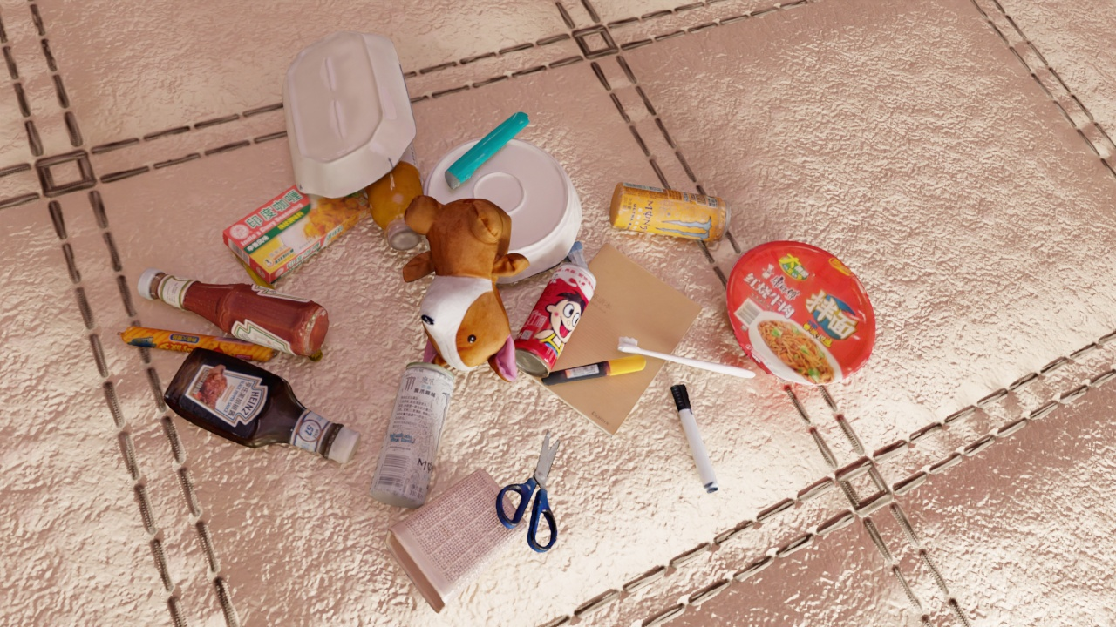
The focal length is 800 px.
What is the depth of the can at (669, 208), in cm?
102.2
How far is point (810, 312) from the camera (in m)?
0.952
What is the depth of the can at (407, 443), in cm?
84.2
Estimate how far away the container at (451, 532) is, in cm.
79.4
